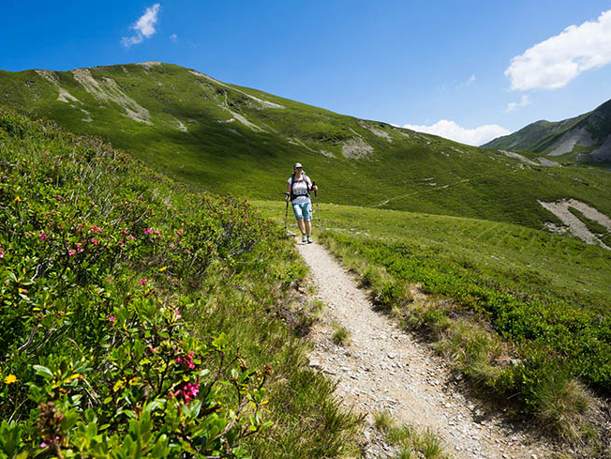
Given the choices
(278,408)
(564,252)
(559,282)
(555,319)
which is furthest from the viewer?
(564,252)

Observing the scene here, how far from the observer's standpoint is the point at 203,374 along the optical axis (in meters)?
2.02

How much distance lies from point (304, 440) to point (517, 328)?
22.2 ft

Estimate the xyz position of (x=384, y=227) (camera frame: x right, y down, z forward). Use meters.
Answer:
(8.16, -0.25, 35.09)

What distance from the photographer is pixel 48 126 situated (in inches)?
471

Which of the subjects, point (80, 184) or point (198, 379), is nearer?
point (198, 379)

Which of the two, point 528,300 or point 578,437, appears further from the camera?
point 528,300

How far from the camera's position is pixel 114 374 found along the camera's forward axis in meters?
1.91

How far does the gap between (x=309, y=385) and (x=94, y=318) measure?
3.22m

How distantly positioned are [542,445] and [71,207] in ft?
27.3

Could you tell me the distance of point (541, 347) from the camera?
7.33m

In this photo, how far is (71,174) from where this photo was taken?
6.95m

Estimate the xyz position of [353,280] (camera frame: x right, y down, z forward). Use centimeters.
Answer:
(167, 190, 1207)

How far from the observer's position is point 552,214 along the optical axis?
88864mm

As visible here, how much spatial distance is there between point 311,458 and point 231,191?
226 ft

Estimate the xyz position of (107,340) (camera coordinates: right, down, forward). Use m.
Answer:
(-1.81, 1.00, 2.58)

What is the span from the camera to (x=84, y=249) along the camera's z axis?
3.54 metres

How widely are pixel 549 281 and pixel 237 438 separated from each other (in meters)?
28.3

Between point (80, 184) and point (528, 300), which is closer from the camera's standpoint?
point (80, 184)

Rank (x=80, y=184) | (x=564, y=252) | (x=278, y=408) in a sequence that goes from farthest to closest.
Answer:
1. (x=564, y=252)
2. (x=80, y=184)
3. (x=278, y=408)

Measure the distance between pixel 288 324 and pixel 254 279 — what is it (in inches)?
63.8

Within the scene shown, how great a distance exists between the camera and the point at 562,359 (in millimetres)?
6735

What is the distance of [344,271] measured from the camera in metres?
13.1
